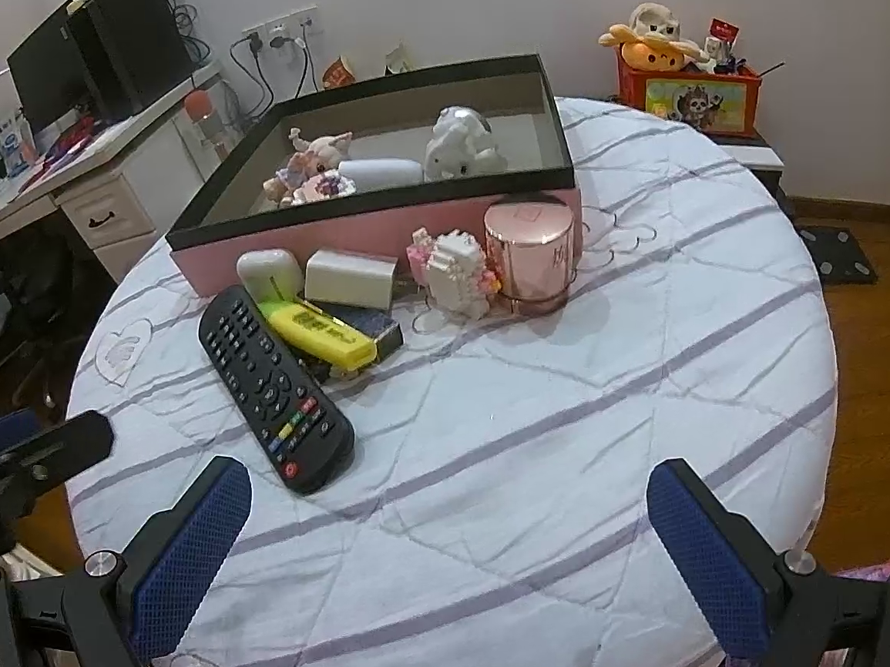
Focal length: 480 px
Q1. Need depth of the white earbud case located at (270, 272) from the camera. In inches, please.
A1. 11.1 inches

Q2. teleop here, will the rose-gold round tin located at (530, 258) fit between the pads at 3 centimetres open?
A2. No

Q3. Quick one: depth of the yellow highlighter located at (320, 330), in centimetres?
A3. 24.8 centimetres

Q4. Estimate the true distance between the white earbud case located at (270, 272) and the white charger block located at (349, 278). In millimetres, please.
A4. 62 millimetres

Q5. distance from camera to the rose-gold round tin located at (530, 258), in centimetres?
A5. 22.8 centimetres

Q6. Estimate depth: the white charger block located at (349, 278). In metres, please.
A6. 0.259 metres

